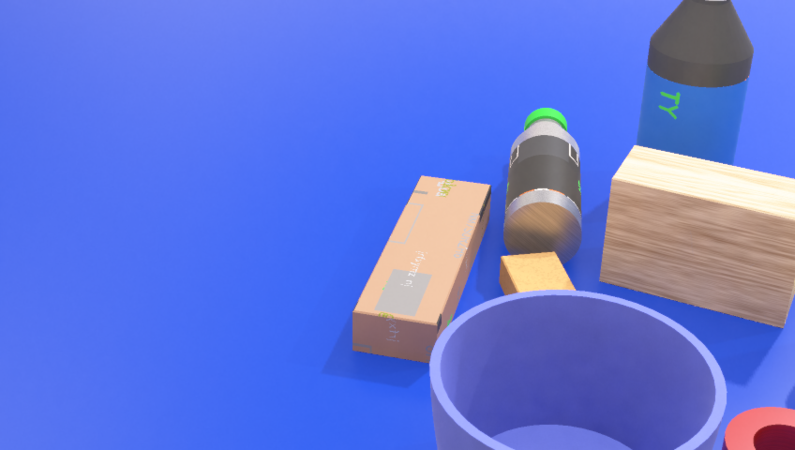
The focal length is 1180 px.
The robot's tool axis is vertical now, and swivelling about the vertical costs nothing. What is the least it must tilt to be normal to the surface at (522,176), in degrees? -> 38
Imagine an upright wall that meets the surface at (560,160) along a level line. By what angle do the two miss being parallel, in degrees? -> 69
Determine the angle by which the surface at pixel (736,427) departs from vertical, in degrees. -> 90
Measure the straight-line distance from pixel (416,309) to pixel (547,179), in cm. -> 14
